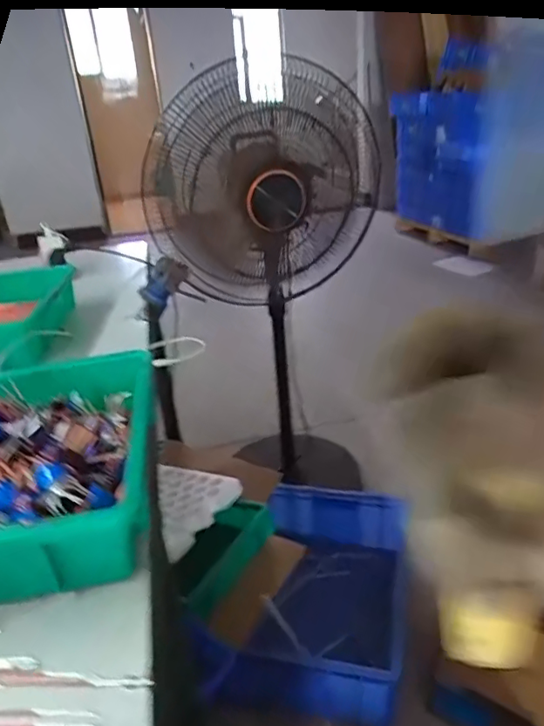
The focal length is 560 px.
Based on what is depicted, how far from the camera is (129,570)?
0.437 metres

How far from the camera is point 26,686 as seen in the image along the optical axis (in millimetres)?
370

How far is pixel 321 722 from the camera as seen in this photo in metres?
1.013

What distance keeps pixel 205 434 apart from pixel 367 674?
0.979m

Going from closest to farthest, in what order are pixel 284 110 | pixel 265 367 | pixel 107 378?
pixel 107 378
pixel 284 110
pixel 265 367

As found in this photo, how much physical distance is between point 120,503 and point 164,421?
54.97 inches

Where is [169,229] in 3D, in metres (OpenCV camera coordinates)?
(-0.249, -0.323, 1.370)

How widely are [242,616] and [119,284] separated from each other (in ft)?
2.882

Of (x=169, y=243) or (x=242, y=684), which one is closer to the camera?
(x=242, y=684)

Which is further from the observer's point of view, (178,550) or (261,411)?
(261,411)

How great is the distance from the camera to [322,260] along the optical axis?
4.733 feet

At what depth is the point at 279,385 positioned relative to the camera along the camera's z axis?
1.674 metres

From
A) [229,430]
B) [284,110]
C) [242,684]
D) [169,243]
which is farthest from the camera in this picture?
[229,430]

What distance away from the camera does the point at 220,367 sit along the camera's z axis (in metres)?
1.617

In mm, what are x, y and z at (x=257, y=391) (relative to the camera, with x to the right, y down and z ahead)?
(-43, 84, 1679)

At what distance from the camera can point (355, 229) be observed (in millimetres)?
1387

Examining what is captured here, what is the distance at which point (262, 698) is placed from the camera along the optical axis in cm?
102.4

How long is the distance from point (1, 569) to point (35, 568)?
0.97 inches

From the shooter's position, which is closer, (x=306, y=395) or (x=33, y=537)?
(x=33, y=537)

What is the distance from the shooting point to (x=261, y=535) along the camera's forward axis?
1.279 meters

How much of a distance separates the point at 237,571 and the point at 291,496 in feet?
0.821

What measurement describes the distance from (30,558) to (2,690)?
8.2 centimetres

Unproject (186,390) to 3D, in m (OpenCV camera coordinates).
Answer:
(-0.259, 0.083, 1.699)
